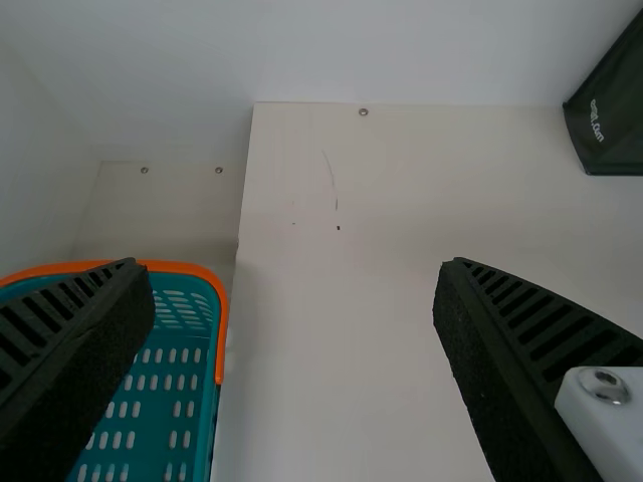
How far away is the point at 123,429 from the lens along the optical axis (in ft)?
1.70

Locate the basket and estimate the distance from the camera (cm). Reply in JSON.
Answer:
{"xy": [209, 423], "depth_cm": 35.6}

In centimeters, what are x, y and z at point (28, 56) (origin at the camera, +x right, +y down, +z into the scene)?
(-41.5, -25.2, 55.0)

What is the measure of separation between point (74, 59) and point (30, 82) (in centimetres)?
8.5

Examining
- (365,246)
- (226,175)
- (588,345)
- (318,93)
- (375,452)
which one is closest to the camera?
(588,345)

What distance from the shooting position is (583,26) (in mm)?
494

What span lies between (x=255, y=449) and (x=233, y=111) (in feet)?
1.60

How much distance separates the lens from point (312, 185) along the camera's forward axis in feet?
1.76

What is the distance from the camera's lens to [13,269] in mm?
554

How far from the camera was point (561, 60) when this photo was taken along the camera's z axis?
0.54m

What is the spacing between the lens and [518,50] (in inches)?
20.63

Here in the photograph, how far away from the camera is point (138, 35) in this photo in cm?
51.8

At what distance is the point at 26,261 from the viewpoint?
0.58 metres

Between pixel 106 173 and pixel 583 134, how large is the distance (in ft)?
2.63

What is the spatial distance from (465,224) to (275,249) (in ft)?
0.81

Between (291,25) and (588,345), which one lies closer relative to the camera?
(588,345)

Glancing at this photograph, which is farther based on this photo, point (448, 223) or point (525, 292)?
point (448, 223)

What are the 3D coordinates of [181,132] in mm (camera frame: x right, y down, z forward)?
(-244, -179, 679)
